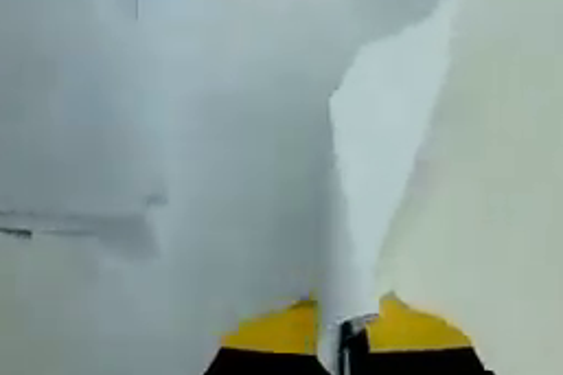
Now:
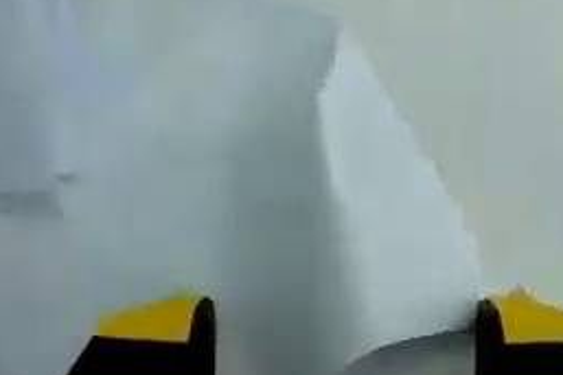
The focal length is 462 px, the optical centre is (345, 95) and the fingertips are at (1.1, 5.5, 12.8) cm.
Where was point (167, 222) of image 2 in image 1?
[266, 242]
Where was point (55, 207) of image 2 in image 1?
[145, 226]
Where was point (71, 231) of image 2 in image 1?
[163, 249]
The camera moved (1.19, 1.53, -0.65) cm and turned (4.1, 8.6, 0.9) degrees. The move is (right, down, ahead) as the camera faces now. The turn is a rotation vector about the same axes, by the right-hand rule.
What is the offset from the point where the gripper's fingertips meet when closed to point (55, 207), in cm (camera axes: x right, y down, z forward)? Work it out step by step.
Same point in image 1: (145, 226)
Lens distortion: too large to triangulate
Estimated depth ~ 14.6 cm
Right of the camera ~ -10.9 cm
Down from the camera ~ 4.2 cm
From the fingertips = (right, down, depth) - fingertips = (-10.9, 4.2, 14.6) - (1.1, 5.5, 12.8) = (-12.0, -1.3, 1.8) cm
Between the fingers? no
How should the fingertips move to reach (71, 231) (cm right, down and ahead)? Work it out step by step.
Same point in image 1: (163, 249)
Lens distortion: too large to triangulate
Estimated depth ~ 13.8 cm
Right of the camera ~ -9.7 cm
Down from the camera ~ 4.8 cm
From the fingertips = (right, down, depth) - fingertips = (-9.7, 4.8, 13.8) - (1.1, 5.5, 12.8) = (-10.8, -0.7, 1.0) cm
Between the fingers? no
